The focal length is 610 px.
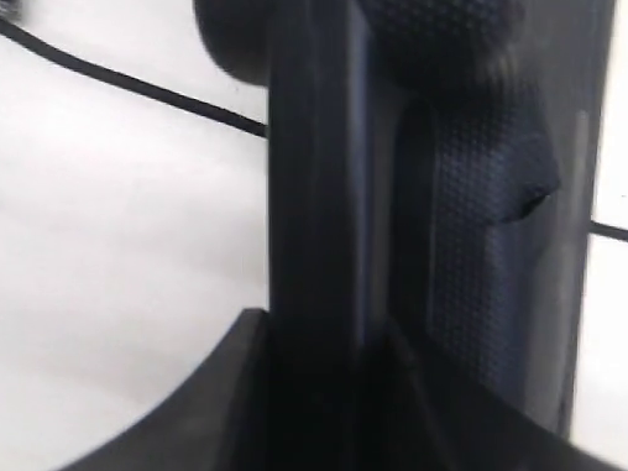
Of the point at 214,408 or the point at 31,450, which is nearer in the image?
the point at 214,408

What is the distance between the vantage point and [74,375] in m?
0.309

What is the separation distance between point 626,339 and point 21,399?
31.0 centimetres

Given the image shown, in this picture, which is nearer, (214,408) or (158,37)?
(214,408)

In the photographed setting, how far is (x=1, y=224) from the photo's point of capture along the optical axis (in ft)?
0.997

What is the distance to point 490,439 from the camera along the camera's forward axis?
0.235 ft

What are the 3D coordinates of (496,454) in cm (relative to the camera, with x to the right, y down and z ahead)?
(2.0, 2.3, 6.7)

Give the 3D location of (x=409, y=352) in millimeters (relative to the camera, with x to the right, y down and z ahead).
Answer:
(15, 18, 97)

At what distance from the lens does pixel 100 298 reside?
30.8 centimetres

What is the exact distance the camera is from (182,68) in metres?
0.305

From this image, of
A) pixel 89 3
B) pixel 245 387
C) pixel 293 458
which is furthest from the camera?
pixel 89 3

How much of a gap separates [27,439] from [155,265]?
10.7cm

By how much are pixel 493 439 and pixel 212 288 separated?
250 millimetres

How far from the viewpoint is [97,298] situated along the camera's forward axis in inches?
12.13

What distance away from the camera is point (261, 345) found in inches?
3.98

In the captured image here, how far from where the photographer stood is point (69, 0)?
0.300 metres

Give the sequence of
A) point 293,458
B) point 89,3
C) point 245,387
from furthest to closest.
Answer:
point 89,3
point 245,387
point 293,458

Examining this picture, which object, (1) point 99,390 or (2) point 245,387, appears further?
(1) point 99,390

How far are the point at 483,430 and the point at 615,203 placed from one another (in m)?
0.287

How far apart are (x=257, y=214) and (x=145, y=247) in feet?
0.195

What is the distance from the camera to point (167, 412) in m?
0.078

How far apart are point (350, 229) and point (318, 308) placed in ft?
0.046

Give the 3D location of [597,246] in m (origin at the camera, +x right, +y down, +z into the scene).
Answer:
(0.148, 0.006, 0.323)
